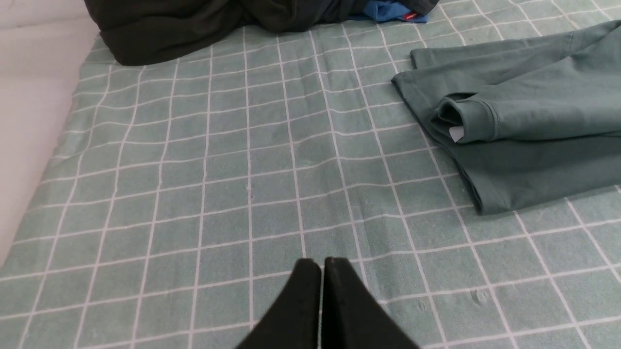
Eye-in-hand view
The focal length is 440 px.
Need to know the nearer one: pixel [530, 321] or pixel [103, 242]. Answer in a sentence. In this photo, of pixel [530, 321] and pixel [103, 242], the one closer to the camera is pixel [530, 321].
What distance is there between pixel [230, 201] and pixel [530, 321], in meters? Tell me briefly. The straight-line distance between pixel [230, 201] and pixel [530, 321] is 0.279 m.
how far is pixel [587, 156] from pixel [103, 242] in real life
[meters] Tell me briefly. The Euclidean distance from pixel [103, 242] to pixel [587, 156] measures 0.455 m.
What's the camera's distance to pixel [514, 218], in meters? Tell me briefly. Looking through the camera, pixel [514, 218] is about 0.384 m away.
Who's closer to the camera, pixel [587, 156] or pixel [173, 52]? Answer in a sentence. Comparing pixel [587, 156] with pixel [173, 52], the nearer to the camera is pixel [587, 156].
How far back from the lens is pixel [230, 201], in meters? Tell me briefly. Pixel [230, 201] appears at a camera distance of 0.435 m.
